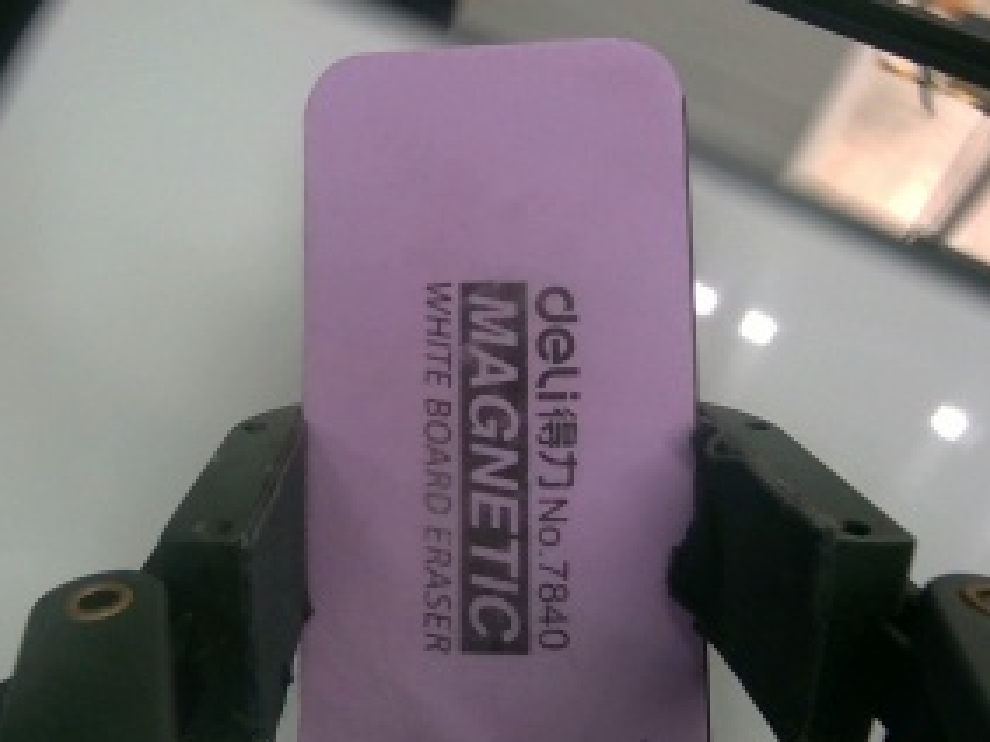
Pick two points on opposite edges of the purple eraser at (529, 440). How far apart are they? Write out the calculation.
Actual size ~ 4.4 cm
Opposite edges: (309, 440), (687, 440)
Size in the image = 687 - 309 = 378 px
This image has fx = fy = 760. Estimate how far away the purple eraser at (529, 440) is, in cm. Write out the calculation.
Distance = focal length * actual size / size in the image = 760 * 4.4 / 378 = 8.8 cm
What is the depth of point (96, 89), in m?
0.16
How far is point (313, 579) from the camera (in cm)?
9.1
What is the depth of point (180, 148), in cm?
15.3
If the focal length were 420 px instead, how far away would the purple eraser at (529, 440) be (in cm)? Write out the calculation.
Distance = focal length * actual size / size in the image = 420 * 4.4 / 378 = 4.9 cm
